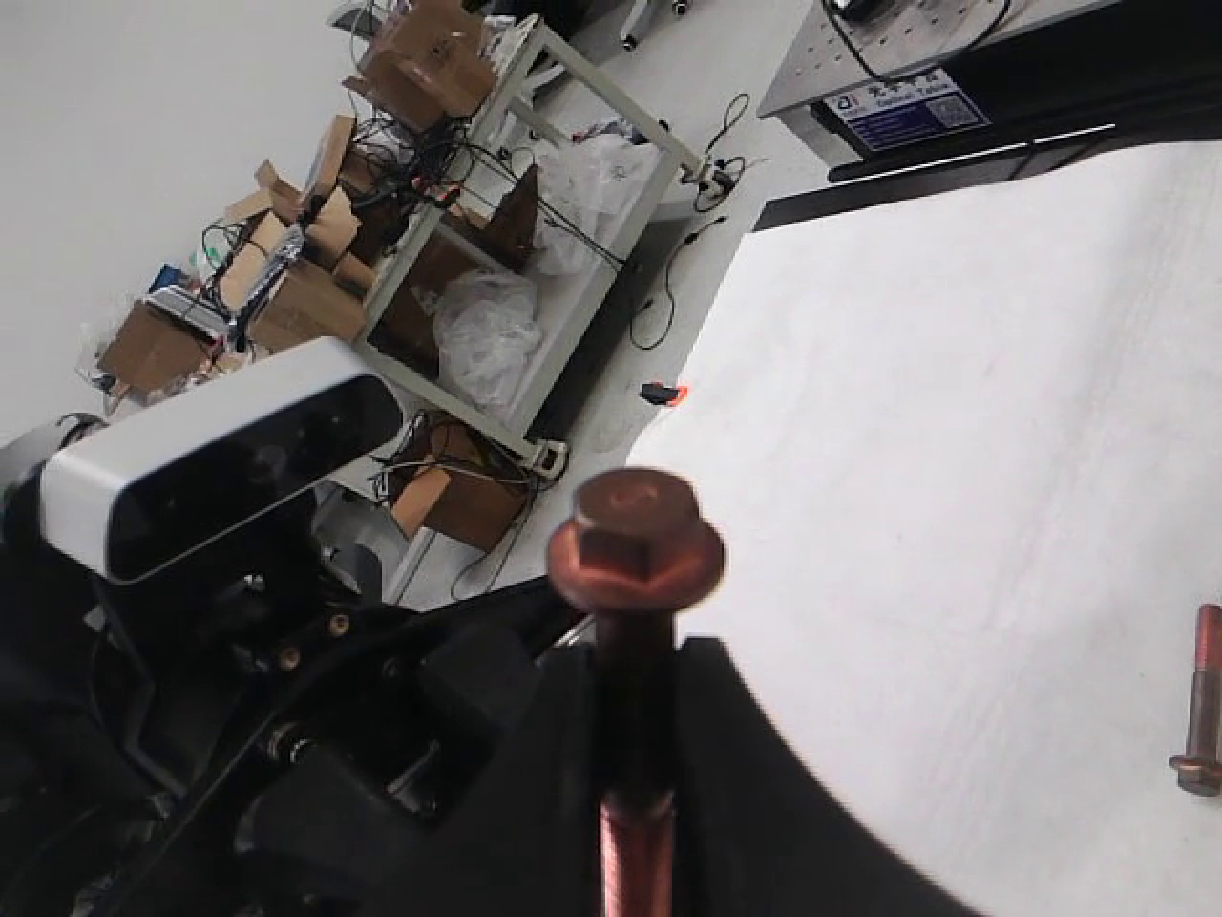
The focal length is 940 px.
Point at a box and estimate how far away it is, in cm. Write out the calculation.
Pixel: (155, 352)
Opposite edges: (134, 388), (175, 321)
Size in the image = sqrt((175 - 134)**2 + (388 - 321)**2) = 79 px
Physical size ~ 21.2 cm
Distance = focal length * physical size / size in the image = 940 * 21.2 / 79 = 252.3 cm
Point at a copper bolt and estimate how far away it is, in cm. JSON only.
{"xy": [634, 558], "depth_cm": 9.8}
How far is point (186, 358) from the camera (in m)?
2.61
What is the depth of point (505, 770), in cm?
8.7
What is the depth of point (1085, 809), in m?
0.36
